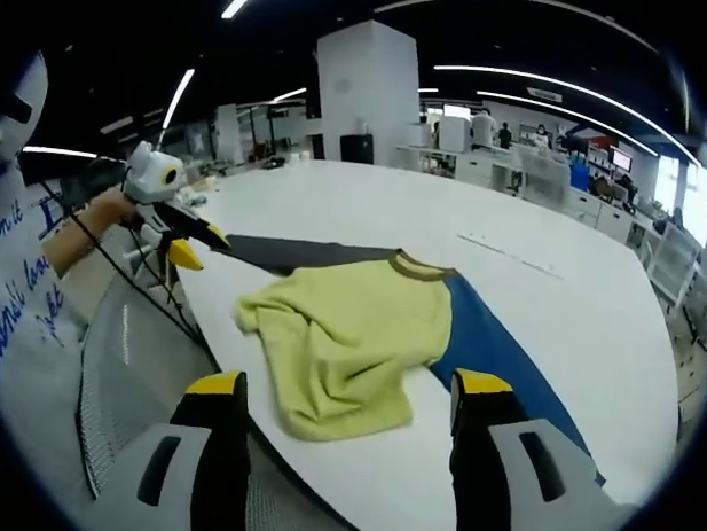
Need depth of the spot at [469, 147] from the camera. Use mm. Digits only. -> 2230
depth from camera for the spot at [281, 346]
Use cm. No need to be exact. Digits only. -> 29
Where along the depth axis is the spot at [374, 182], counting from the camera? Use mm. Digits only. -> 1007
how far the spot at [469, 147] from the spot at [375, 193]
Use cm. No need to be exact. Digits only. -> 208
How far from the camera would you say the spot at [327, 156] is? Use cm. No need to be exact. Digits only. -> 328
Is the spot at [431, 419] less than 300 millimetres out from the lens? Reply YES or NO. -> YES.
